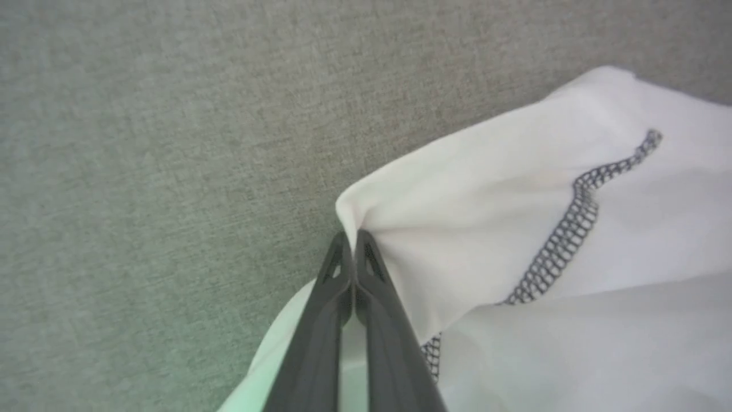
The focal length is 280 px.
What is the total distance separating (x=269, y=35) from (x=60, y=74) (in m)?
0.069

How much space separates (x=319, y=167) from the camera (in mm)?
93

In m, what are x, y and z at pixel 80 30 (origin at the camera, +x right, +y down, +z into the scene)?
(-0.093, -0.056, 0.085)

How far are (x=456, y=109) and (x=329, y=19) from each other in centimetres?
5.3

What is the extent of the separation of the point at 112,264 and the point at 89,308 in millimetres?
17

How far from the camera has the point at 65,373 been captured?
87 mm

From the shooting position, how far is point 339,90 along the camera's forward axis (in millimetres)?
93

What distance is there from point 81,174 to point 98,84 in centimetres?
2.9

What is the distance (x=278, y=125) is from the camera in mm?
91

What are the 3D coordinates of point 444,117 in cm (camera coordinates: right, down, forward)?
(2.8, -2.9, 9.7)

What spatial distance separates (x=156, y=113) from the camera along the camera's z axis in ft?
0.288

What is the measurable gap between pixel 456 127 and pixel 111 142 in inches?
4.47

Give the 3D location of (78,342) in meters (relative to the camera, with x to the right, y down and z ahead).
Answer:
(-0.094, 0.047, 0.087)

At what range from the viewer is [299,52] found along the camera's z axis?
92 millimetres

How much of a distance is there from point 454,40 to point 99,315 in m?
0.151

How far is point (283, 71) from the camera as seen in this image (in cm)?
9.1

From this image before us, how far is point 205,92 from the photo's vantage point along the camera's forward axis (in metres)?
0.089

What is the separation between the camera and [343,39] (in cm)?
9.4
